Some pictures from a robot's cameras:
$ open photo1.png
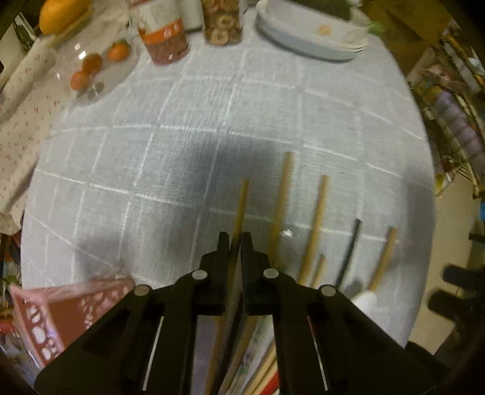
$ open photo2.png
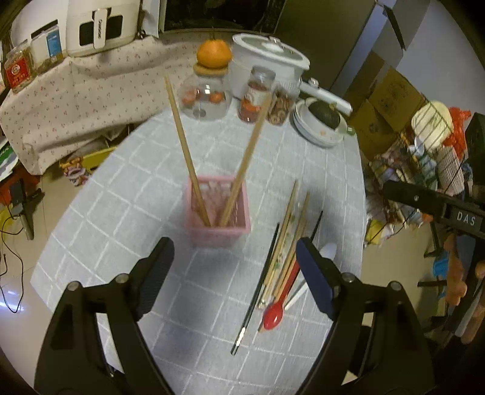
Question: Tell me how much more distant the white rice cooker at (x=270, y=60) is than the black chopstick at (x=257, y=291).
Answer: The white rice cooker at (x=270, y=60) sits 103 mm further back.

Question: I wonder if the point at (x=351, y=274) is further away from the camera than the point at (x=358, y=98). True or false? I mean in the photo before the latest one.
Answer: false

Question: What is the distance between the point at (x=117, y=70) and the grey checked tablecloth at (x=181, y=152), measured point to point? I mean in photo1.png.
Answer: It's about 226 mm.

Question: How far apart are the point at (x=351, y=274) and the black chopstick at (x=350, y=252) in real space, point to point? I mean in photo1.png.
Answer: Best guess: 22 mm.

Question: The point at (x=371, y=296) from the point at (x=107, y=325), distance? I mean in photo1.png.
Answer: Somewhere around 209 mm.

